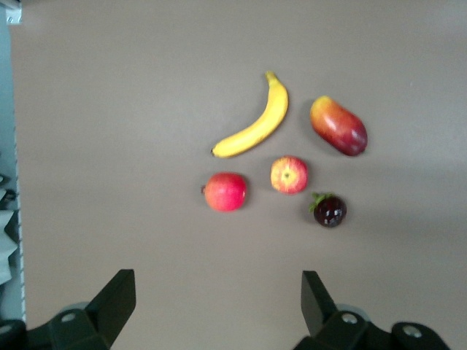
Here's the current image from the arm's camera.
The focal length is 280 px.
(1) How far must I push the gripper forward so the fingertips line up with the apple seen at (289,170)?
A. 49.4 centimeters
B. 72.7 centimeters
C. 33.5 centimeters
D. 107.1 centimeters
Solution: C. 33.5 centimeters
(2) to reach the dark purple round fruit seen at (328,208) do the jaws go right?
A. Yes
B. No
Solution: A. Yes
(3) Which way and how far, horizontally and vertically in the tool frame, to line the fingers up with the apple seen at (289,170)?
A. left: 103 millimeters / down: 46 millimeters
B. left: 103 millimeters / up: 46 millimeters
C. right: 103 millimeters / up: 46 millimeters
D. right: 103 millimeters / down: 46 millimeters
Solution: C. right: 103 millimeters / up: 46 millimeters
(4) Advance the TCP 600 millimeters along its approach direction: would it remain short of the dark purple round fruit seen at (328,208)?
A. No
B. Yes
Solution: A. No
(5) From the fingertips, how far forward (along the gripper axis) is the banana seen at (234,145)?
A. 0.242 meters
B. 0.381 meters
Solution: B. 0.381 meters
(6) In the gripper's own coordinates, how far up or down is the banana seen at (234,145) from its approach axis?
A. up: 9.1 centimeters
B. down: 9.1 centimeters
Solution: A. up: 9.1 centimeters
